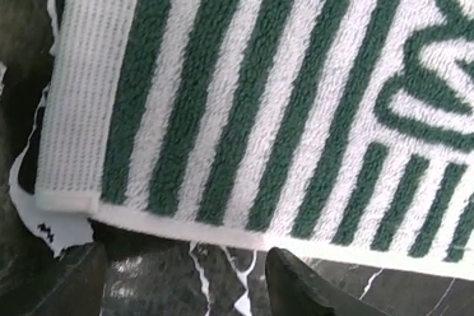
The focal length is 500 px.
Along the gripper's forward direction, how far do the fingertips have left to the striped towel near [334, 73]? I'd say 4.5 cm.
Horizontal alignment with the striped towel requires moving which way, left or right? The striped towel? right.
